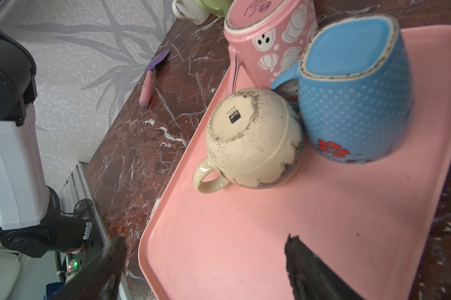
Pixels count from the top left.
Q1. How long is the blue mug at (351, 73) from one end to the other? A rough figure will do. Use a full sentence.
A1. The longest side of the blue mug at (351, 73) is approximately 0.11m.

